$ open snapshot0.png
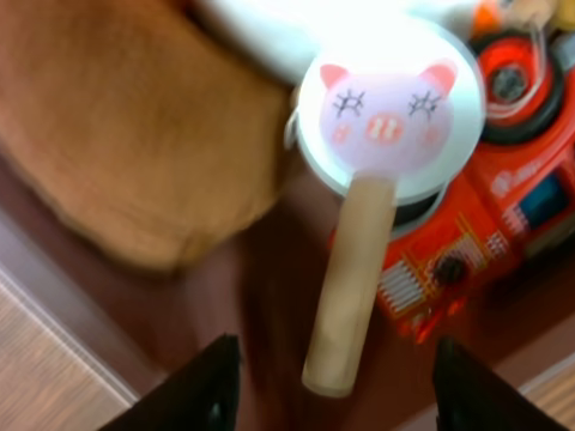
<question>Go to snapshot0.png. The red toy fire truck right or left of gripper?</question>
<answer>right</answer>
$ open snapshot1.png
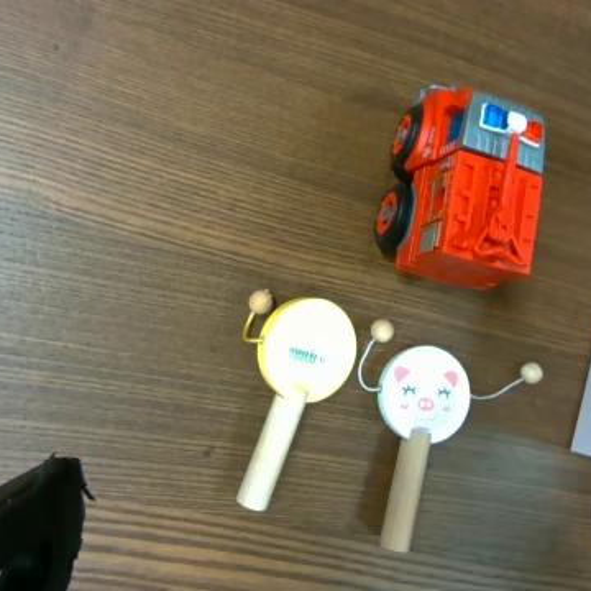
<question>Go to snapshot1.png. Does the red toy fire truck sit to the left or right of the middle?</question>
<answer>right</answer>
